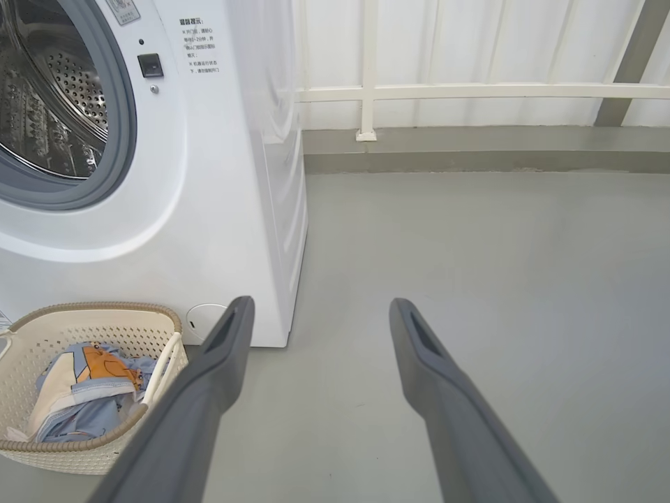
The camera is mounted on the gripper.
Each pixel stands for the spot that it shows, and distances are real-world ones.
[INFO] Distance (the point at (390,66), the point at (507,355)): 0.904 m.
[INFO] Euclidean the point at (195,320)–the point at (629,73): 1.391 m.
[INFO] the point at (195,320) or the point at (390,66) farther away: The point at (390,66).
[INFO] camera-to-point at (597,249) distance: 0.795 m.
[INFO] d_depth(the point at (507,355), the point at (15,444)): 0.242 m.
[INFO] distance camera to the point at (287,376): 0.551 m.
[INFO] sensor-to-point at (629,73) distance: 1.074 m.
